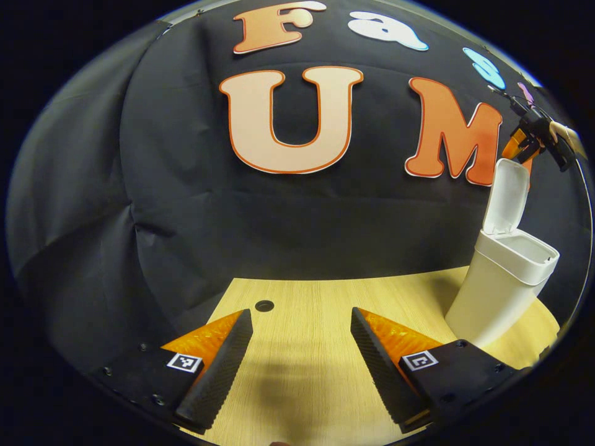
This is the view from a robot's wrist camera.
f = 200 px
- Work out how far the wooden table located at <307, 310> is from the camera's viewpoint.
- About 48.1 centimetres
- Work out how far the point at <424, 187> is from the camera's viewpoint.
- About 41.0 centimetres
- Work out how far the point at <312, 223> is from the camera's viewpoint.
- About 46.8 centimetres
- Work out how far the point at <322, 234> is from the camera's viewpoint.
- About 48.1 centimetres
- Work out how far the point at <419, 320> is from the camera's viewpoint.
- About 40.1 centimetres
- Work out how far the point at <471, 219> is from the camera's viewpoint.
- About 42.7 centimetres
